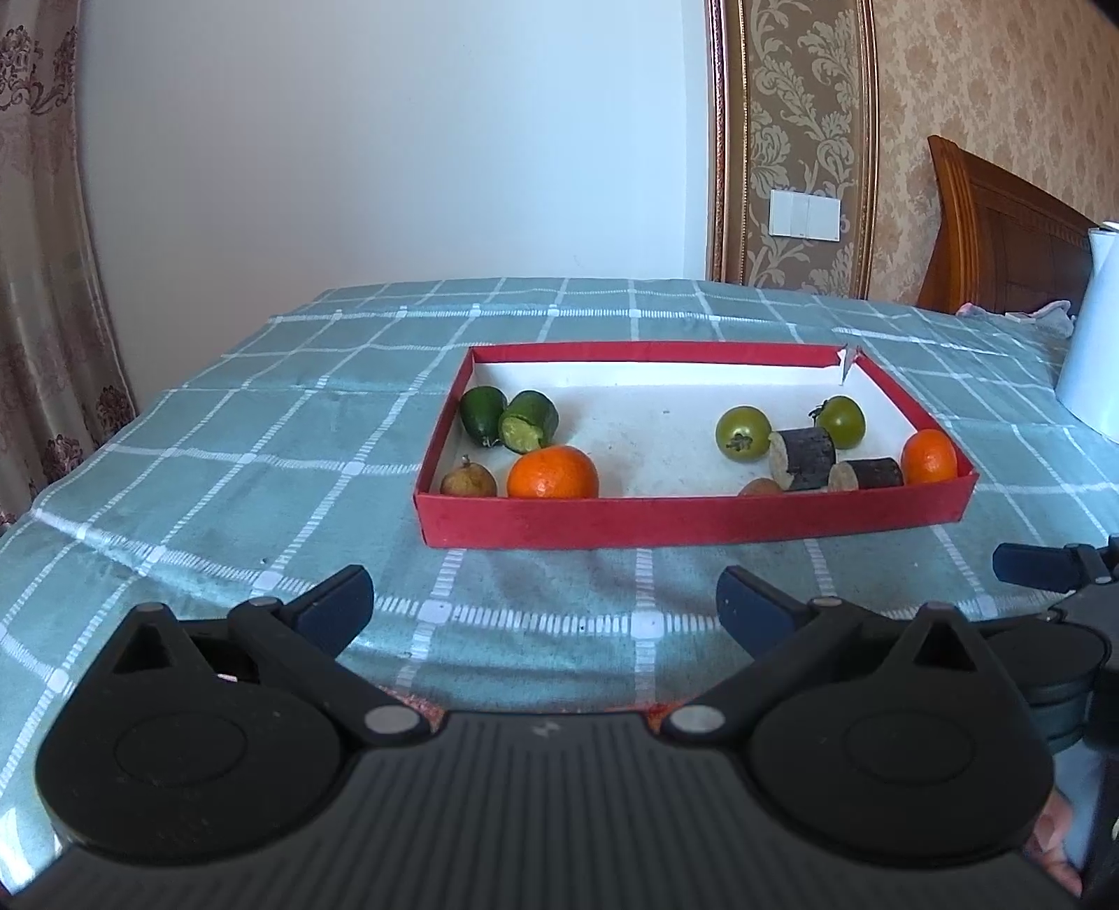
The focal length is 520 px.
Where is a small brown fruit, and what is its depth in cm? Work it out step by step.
Location: (468, 481)
Opposite edges: (443, 477), (492, 477)
Span in the image = 492 − 443 = 49 px
Physical span ≈ 2.5 cm
Distance = focal length × physical span / span in the image = 520 × 2.5 / 49 = 26.5 cm
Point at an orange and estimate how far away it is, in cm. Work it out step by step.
Location: (553, 473)
Opposite edges: (509, 472), (597, 472)
Span in the image = 597 − 509 = 88 px
Physical span ≈ 4.1 cm
Distance = focal length × physical span / span in the image = 520 × 4.1 / 88 = 24.2 cm
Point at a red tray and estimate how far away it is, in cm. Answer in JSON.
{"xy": [692, 522], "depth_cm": 23.5}
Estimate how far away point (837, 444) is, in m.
0.308
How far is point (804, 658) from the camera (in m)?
0.073
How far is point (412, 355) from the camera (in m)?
0.478
